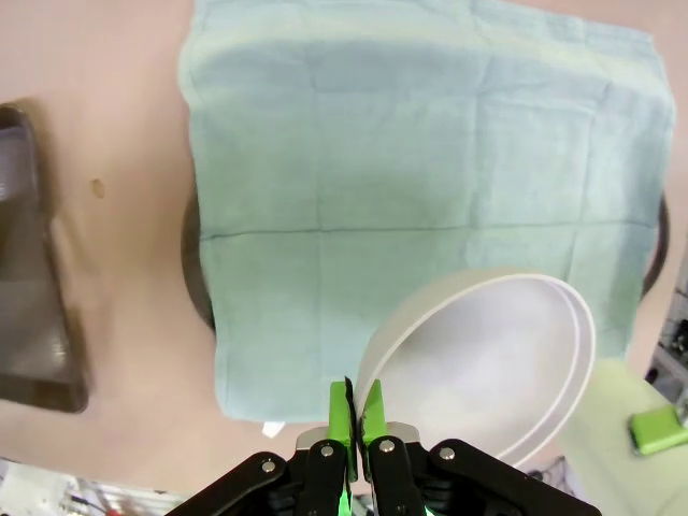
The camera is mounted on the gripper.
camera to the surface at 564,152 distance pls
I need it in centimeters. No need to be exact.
27 cm.
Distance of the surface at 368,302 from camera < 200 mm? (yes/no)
No.
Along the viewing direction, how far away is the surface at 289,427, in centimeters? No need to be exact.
35 cm.
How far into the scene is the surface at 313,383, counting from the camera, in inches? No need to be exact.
12 in.
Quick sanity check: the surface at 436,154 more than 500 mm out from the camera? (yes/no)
No.
